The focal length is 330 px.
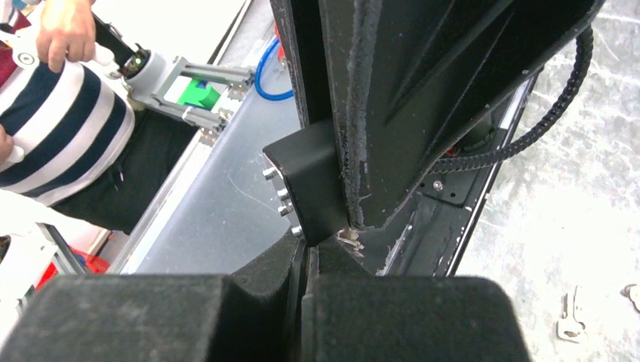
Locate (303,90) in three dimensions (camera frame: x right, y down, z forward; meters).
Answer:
(-0.006, -0.024, 0.087)

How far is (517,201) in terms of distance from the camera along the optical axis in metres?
0.369

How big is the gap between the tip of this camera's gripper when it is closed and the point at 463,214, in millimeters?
294

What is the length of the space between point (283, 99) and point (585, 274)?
1.705 feet

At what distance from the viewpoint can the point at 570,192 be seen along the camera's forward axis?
349 mm

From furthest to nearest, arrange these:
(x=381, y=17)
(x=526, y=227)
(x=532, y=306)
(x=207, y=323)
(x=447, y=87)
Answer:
(x=526, y=227), (x=532, y=306), (x=447, y=87), (x=381, y=17), (x=207, y=323)

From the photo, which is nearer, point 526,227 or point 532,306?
point 532,306

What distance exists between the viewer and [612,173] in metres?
0.339

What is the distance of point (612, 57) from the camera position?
1.279ft

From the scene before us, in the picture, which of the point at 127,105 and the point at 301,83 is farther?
the point at 127,105

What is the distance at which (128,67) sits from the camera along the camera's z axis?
0.786 m

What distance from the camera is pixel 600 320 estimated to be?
29.4cm

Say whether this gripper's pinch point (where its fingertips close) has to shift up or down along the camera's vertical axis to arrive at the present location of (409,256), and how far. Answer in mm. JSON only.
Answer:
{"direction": "down", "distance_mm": 74}

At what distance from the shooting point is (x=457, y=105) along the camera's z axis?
0.087m

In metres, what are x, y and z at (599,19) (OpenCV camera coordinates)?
(0.353, -0.206, 0.418)

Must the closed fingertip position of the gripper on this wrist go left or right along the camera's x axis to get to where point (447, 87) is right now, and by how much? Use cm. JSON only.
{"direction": "right", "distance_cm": 3.6}

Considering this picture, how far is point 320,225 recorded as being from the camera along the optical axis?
0.314 ft

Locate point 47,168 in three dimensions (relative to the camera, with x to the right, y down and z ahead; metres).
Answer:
(-0.667, -0.026, 0.777)

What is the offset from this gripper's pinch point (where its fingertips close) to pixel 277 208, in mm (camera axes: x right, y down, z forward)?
(-71, 27, 371)

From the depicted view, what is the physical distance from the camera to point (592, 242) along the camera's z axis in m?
0.322

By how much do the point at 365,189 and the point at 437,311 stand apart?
0.055 m

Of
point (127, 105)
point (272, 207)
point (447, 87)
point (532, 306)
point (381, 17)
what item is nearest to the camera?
point (381, 17)

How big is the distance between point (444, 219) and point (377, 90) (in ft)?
1.179

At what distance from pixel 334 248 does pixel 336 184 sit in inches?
0.85

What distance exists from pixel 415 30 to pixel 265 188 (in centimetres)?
50.2

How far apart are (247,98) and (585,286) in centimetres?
62.6

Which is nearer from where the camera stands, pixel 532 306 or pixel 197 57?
pixel 532 306
